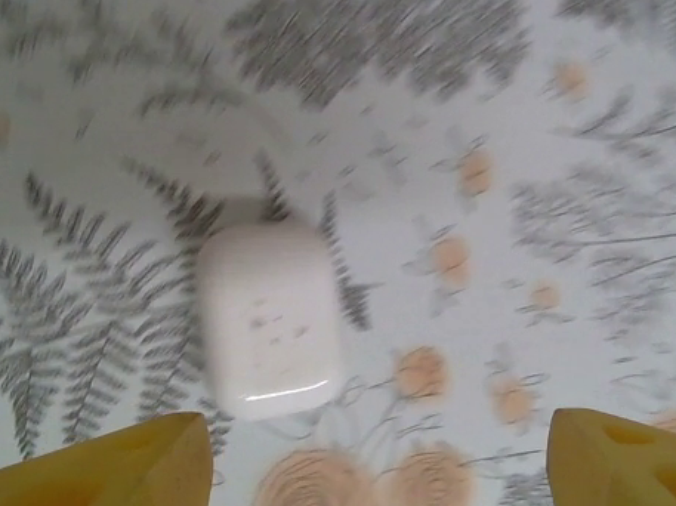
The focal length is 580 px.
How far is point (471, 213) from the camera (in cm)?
22.0
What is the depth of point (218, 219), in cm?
19.4
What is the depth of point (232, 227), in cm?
19.5
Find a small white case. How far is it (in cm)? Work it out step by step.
Position in the image: (268, 321)
Edge pixels: (256, 222), (284, 414)
Apparent size = √((284 - 256)² + (414 - 222)²) = 194 px
True size ≈ 6.0 cm
Depth = focal length × true size / apparent size = 580 × 6.0 / 194 = 17.9 cm
